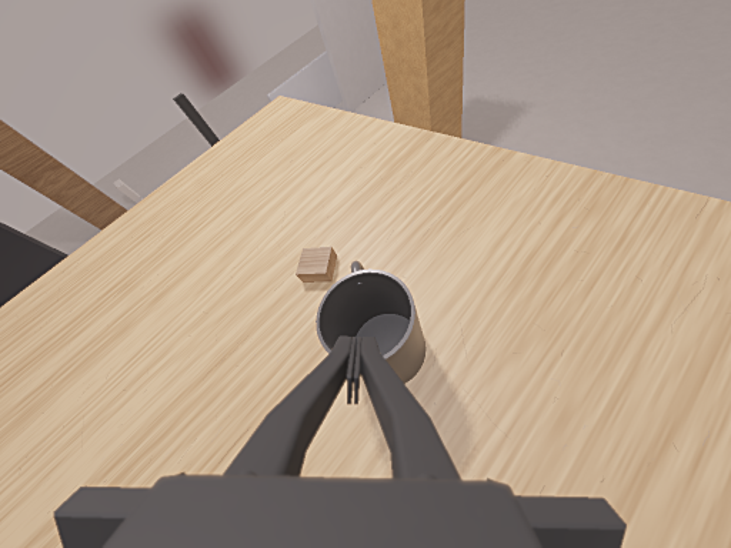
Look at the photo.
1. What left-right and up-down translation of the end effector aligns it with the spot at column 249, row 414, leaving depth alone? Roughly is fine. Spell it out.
five inches left; six inches down
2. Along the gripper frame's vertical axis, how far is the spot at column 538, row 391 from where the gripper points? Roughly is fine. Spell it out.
three inches down
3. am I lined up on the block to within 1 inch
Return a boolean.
false
